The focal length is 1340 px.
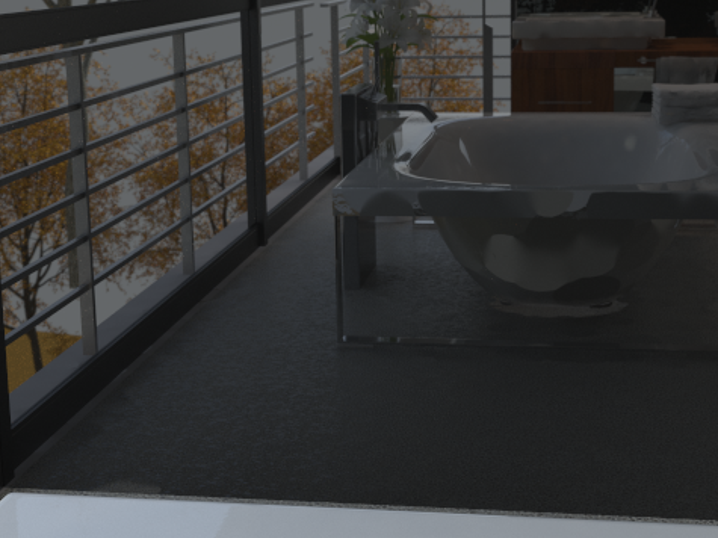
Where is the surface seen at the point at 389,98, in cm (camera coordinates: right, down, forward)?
(6, -36, 279)

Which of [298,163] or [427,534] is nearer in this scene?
[427,534]

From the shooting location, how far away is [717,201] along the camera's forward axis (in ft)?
8.96

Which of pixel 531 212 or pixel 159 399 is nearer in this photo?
pixel 531 212

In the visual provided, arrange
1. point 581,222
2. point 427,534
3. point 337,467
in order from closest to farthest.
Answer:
point 427,534 < point 581,222 < point 337,467

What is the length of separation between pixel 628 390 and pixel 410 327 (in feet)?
1.58

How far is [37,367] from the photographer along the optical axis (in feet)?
10.1

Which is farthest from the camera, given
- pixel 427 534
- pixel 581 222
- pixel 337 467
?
pixel 337 467

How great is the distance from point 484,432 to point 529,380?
157 mm

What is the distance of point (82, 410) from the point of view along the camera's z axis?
10.1 feet

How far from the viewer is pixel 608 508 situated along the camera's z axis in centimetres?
292

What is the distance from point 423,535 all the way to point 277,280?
1331 mm

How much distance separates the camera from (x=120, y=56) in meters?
2.87

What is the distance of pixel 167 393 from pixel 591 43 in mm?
1214

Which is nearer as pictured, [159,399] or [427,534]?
[427,534]

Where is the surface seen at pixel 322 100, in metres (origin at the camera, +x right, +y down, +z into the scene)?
(-0.08, -0.36, 2.82)

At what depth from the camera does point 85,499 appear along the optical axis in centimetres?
179

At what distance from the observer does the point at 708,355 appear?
2809mm

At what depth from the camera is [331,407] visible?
2974mm

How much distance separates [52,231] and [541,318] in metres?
1.10

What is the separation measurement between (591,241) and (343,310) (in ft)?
1.82

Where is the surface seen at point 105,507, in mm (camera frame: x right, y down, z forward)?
(-330, 308, 1765)

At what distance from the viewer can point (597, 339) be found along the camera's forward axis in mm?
2841
